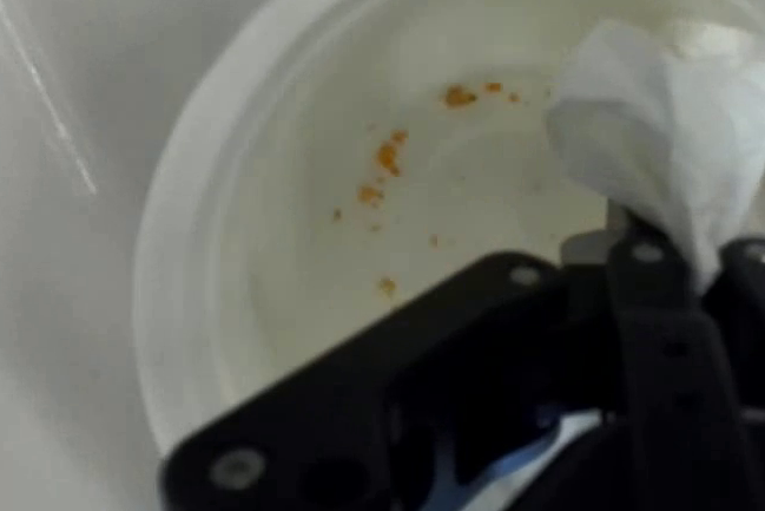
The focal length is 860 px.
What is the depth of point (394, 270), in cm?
21.6
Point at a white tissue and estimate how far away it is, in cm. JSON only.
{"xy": [665, 110], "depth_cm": 14.1}
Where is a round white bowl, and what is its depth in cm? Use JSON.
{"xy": [455, 1], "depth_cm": 20.1}
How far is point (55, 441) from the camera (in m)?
0.207
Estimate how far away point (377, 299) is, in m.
0.216
